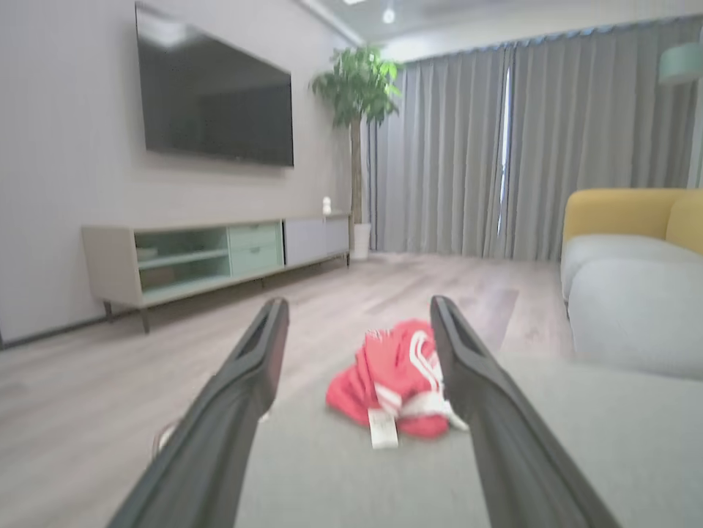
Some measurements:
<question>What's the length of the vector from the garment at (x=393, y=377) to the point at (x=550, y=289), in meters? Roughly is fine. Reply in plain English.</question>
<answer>Around 2.4 m, point to point.</answer>
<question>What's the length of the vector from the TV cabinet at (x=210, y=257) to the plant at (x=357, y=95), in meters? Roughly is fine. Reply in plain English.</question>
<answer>Around 2.0 m, point to point.</answer>
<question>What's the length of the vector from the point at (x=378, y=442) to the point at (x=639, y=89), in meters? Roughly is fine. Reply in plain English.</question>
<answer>Around 3.9 m, point to point.</answer>
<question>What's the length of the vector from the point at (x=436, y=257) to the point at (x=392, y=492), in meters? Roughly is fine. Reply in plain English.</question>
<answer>Around 3.6 m, point to point.</answer>
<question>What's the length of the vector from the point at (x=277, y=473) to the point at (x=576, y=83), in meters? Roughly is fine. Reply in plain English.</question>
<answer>Around 4.0 m, point to point.</answer>
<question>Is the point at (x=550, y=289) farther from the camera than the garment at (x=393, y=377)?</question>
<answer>yep</answer>
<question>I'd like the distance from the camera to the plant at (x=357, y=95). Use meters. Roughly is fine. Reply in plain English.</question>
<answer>Approximately 3.2 m.</answer>
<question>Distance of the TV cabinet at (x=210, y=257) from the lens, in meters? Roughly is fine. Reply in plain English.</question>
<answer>About 2.1 m.</answer>
